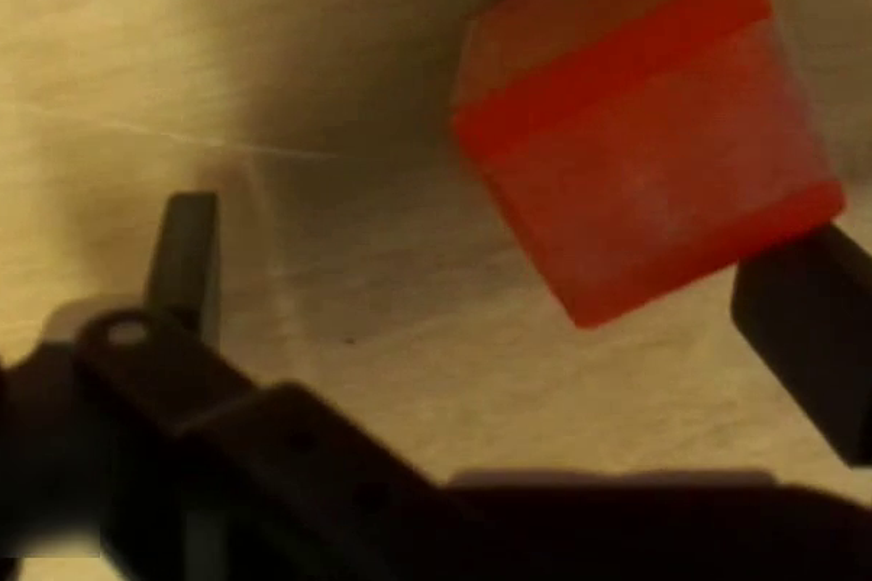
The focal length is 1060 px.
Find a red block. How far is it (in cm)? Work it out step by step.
Position in the image: (635, 129)
Endpoints: (489, 185), (782, 54)
Span in pixels = sqrt((782 - 489)^2 + (185 - 54)^2) = 321 px
True span: about 3.8 cm
Depth = focal length * true span / span in pixels = 1060 * 3.8 / 321 = 12.5 cm
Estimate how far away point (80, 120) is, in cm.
17.1
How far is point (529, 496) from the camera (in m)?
0.09
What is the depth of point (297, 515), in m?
0.08
